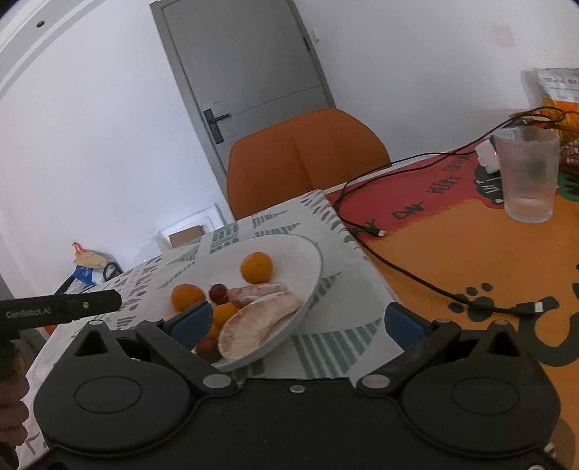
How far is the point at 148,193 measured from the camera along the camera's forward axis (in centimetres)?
160.9

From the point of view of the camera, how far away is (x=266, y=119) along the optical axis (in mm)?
1572

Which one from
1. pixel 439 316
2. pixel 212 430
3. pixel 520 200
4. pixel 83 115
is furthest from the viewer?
pixel 83 115

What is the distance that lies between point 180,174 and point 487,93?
1.673 m

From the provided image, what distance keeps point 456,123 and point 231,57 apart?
1.386 meters

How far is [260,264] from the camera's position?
0.295m

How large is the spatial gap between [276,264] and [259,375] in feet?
0.442

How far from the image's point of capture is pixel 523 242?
21.1 centimetres

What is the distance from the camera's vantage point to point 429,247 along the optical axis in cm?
27.1

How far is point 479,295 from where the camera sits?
0.618ft

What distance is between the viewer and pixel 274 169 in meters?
0.767

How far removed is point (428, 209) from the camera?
0.341 m

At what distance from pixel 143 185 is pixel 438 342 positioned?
189.7 cm

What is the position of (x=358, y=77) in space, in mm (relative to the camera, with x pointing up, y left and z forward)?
(793, -299, 1131)

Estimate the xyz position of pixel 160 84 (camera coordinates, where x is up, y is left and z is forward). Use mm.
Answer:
(987, 875, 1351)

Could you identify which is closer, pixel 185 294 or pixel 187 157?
pixel 185 294

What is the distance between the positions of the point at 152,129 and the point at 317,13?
1.228 m

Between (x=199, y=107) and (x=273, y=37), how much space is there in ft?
2.165

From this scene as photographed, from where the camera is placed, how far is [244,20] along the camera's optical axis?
1.282 metres

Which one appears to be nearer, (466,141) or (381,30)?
(466,141)

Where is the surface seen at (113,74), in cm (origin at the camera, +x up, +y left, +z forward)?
(110.2, 123.1, 123.5)

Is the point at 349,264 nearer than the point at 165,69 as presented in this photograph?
Yes

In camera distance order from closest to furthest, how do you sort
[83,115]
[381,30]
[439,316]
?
[439,316]
[381,30]
[83,115]
